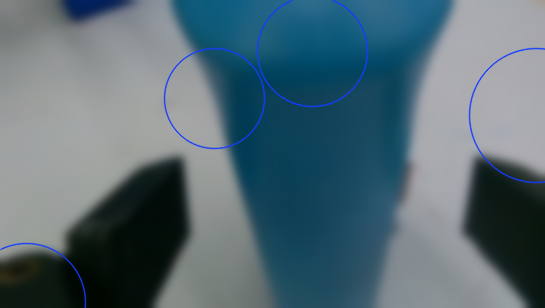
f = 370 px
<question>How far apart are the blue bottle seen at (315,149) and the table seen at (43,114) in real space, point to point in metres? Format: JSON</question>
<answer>{"answer_m": 0.309}</answer>
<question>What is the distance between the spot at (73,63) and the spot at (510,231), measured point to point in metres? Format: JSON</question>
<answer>{"answer_m": 0.378}</answer>
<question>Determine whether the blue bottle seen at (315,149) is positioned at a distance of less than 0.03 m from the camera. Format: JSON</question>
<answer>{"answer": false}</answer>
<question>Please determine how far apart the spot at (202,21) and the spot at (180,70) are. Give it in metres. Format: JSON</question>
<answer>{"answer_m": 0.284}</answer>
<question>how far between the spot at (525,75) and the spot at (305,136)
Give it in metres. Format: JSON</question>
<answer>{"answer_m": 0.290}</answer>
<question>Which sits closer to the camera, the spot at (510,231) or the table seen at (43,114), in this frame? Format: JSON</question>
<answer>{"answer": "spot at (510,231)"}</answer>
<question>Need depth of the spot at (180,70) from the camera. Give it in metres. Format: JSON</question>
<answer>{"answer_m": 0.327}</answer>
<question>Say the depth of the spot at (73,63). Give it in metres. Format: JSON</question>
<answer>{"answer_m": 0.354}</answer>
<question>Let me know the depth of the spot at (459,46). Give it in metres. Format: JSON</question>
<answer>{"answer_m": 0.309}</answer>
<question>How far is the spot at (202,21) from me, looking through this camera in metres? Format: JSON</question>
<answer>{"answer_m": 0.057}</answer>
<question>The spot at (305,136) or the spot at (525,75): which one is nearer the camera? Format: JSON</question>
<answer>{"answer": "spot at (305,136)"}</answer>
